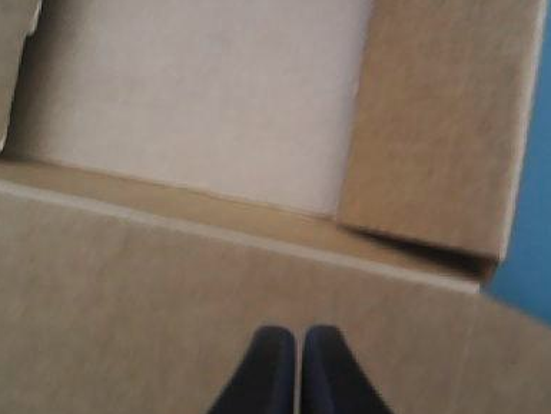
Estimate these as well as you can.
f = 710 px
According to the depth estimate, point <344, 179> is 34 cm from the camera.
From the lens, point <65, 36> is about 37 cm away.
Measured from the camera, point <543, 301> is 33 cm away.
